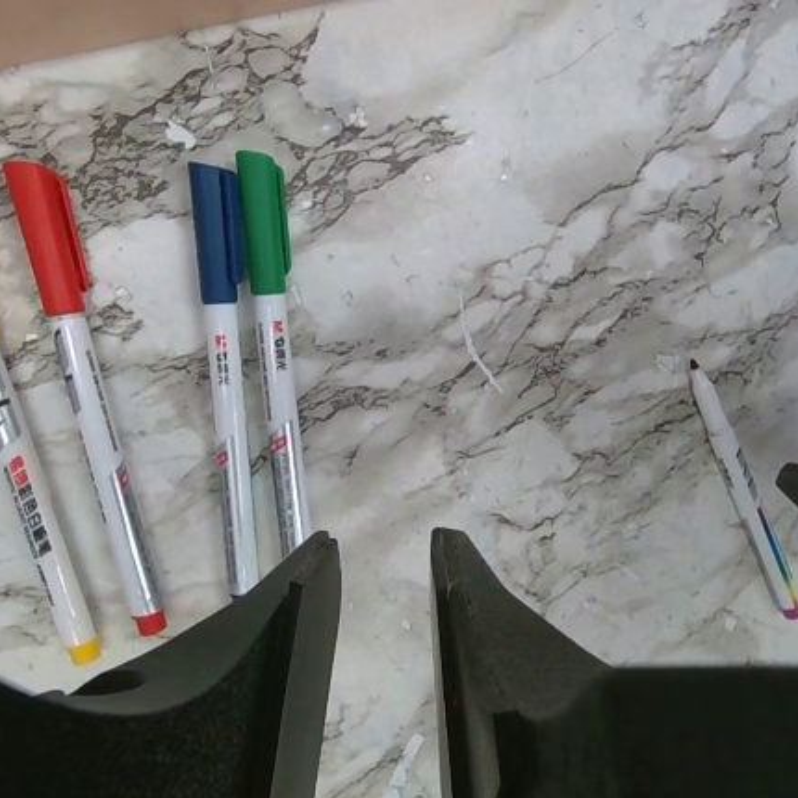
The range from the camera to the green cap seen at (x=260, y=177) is 214 mm.
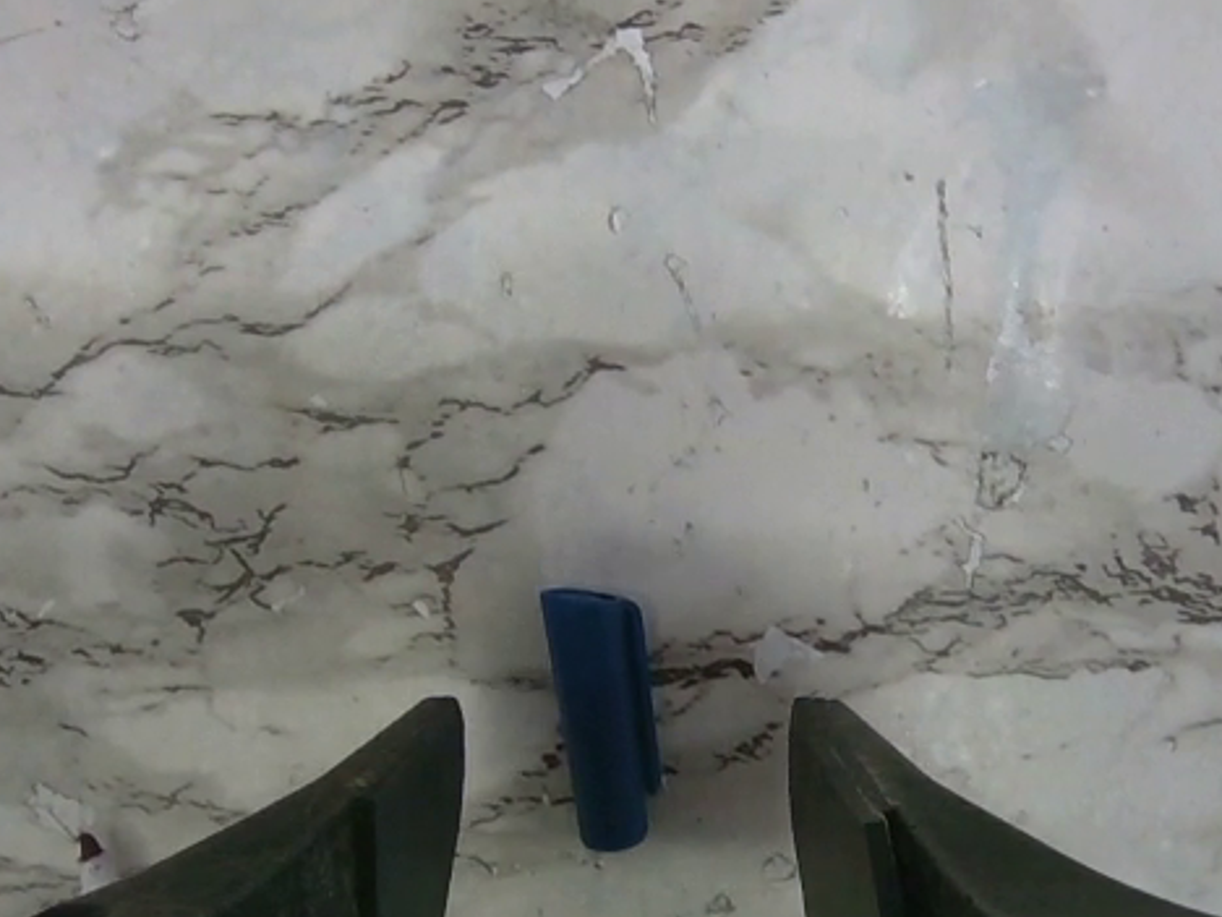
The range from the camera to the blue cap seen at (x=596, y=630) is 153 mm.
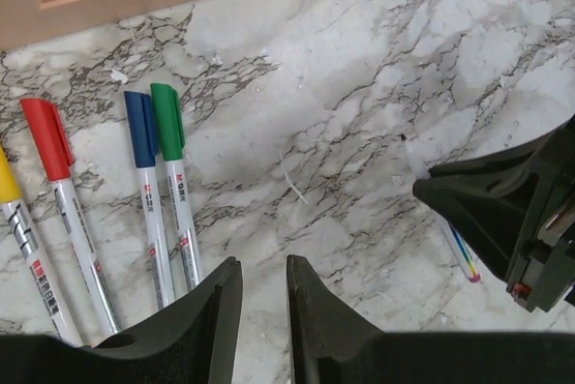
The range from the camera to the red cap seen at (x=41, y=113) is 198 mm.
